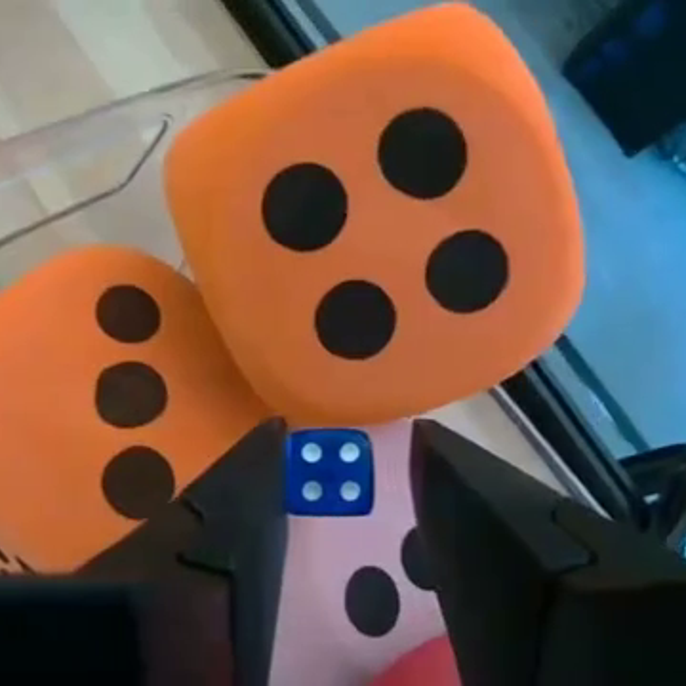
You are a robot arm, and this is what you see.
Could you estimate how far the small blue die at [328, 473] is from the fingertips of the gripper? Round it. Roughly 1 centimetre.
